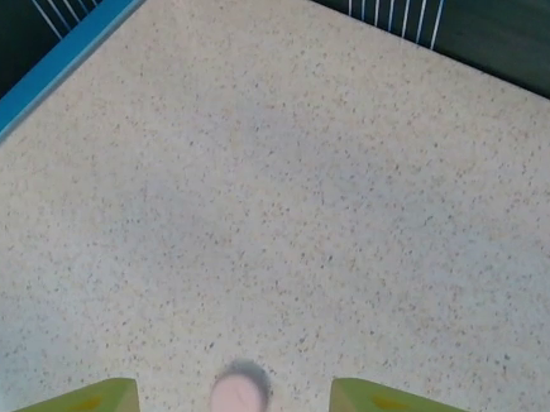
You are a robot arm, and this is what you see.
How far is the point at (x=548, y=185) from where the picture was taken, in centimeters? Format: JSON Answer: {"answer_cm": 49.4}
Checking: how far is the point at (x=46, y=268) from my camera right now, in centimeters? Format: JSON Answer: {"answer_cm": 52.6}
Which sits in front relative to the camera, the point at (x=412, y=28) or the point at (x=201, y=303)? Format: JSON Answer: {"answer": "point at (x=201, y=303)"}
